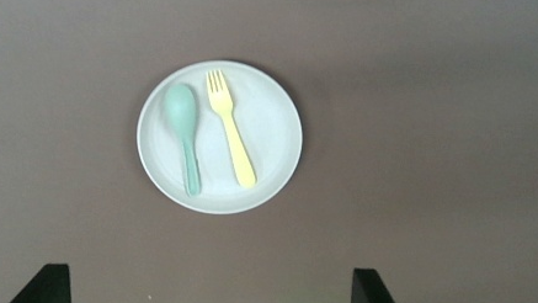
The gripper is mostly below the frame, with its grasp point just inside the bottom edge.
The side offset from the fingertips to the spoon works out to 64 mm left.
Measured left/right from the fingertips, the plate at pixel (265, 110) sits 37 mm right.
Distance from the claw tips to the fork is estimated at 414 mm.
The forward offset of the plate at pixel (265, 110) from the gripper's fingertips along the gripper's axis is 427 mm.
Measured in the wrist cam image, the plate at pixel (265, 110)'s vertical distance from the end effector's aim line is 31 mm up.
From the viewpoint of this photo, the spoon is 563 mm away.
